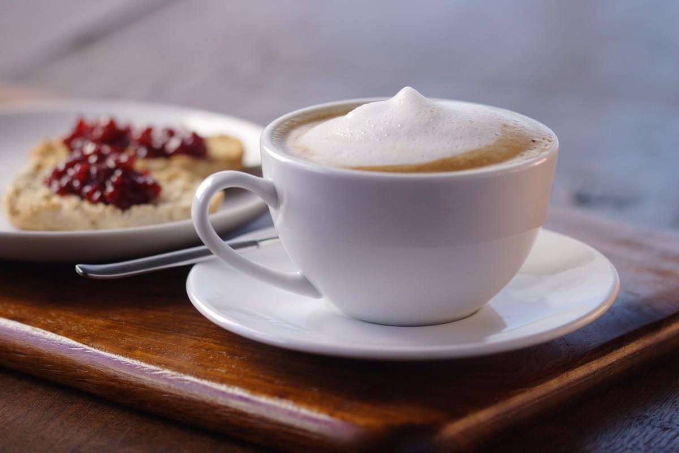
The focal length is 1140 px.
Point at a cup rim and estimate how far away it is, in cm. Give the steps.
Location: (381, 174)
Edges: (259, 140), (557, 152)
Apparent size = √((557 − 259)² + (152 − 140)²) = 298 px
Physical size ≈ 10.3 cm
Depth = focal length × physical size / apparent size = 1140 × 10.3 / 298 = 39.4 cm
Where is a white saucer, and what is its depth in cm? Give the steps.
Location: (495, 327)
Edges: (203, 313), (617, 293)
Apparent size = √((617 − 203)² + (313 − 293)²) = 414 px
Physical size ≈ 14.9 cm
Depth = focal length × physical size / apparent size = 1140 × 14.9 / 414 = 41.0 cm
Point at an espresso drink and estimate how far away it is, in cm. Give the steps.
Location: (418, 136)
Edges: (282, 138), (553, 136)
Apparent size = √((553 − 282)² + (138 − 136)²) = 271 px
Physical size ≈ 9.6 cm
Depth = focal length × physical size / apparent size = 1140 × 9.6 / 271 = 40.4 cm
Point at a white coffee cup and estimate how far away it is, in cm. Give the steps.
Location: (390, 229)
Edges: (192, 213), (534, 240)
Apparent size = √((534 − 192)² + (240 − 213)²) = 343 px
Physical size ≈ 11.9 cm
Depth = focal length × physical size / apparent size = 1140 × 11.9 / 343 = 39.6 cm
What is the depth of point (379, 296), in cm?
40.0
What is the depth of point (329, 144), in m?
0.407
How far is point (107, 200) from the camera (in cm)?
53.7
